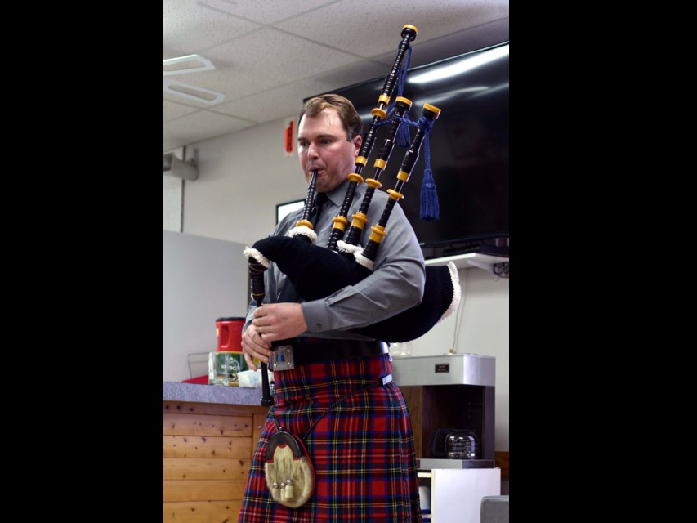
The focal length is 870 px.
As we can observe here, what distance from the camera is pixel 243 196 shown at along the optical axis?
5787 mm

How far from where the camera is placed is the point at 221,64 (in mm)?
4643

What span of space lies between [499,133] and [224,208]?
8.20 feet

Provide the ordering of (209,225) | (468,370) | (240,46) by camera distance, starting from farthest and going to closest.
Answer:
(209,225), (240,46), (468,370)

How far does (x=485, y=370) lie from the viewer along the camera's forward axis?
12.5 feet

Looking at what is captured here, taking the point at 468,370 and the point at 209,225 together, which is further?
the point at 209,225

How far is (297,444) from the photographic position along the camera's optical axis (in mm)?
1671

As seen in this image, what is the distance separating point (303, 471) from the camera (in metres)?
1.64

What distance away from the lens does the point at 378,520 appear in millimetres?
1649

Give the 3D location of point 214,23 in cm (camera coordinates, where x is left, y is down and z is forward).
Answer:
(63, -112, 411)

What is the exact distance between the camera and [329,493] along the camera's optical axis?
164 centimetres

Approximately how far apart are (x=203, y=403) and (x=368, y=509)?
1.63 meters

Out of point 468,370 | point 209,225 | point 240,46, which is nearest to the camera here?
point 468,370

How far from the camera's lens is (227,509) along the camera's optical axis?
321cm

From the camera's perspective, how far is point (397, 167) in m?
4.42

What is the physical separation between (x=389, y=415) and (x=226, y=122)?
427cm

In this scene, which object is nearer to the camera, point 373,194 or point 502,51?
point 373,194

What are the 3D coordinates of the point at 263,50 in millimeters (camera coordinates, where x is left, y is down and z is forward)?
(431, -1071, 4424)

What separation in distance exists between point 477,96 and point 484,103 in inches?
2.0

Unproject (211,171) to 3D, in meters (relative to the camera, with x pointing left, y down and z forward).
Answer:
(0.96, -0.63, 6.07)

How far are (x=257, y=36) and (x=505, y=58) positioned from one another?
120cm

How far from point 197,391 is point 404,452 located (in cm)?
148

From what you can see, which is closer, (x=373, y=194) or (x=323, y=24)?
(x=373, y=194)
